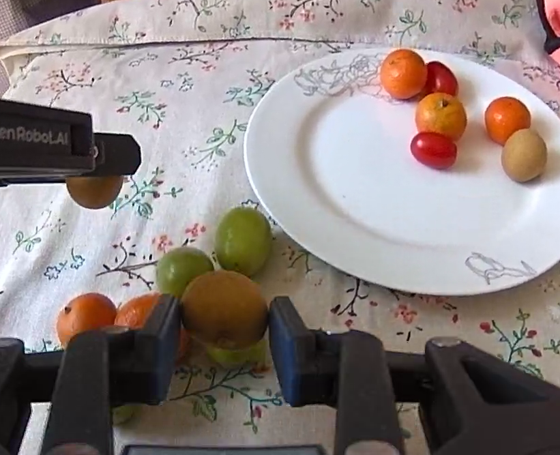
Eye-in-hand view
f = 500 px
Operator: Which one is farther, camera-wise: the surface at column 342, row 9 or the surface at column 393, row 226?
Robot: I'd go with the surface at column 342, row 9.
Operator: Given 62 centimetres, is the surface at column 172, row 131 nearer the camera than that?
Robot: yep
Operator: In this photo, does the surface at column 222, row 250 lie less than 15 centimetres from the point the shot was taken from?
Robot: nope
